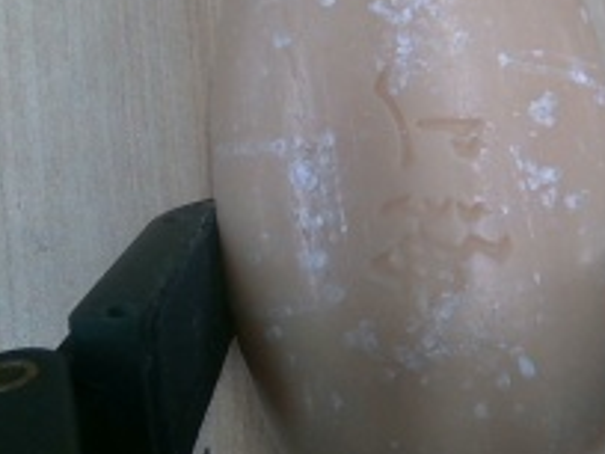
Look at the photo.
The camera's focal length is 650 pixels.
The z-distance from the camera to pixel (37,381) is 2.6 in.
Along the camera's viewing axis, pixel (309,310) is 2.9 in out.
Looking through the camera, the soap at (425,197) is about 2.7 in away.
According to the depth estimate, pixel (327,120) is 2.9 in from the camera.
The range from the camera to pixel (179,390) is 2.9 in.
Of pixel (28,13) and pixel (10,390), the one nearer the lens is pixel (10,390).
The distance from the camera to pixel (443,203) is 2.7 in.
